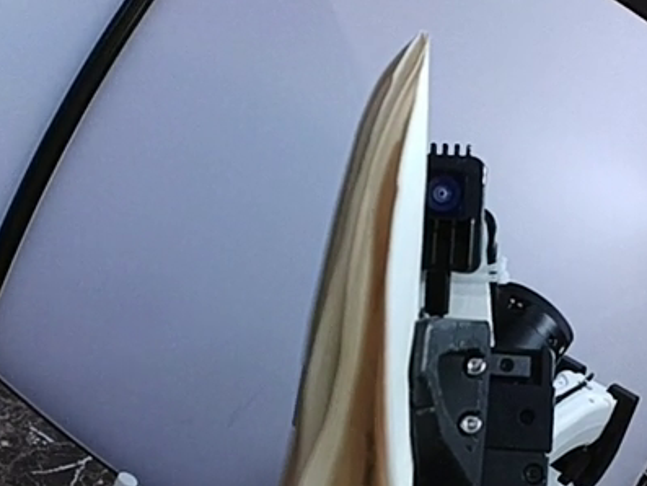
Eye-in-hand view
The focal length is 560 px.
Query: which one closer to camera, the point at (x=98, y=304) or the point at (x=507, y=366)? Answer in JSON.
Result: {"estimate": "point at (x=507, y=366)"}
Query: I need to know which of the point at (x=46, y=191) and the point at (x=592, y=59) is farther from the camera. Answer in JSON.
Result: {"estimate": "point at (x=46, y=191)"}
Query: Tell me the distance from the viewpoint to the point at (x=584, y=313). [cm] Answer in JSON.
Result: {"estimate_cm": 67.6}
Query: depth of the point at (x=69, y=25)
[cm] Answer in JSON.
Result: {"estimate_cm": 71.9}
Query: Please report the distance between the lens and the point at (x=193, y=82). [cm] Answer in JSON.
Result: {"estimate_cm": 79.0}
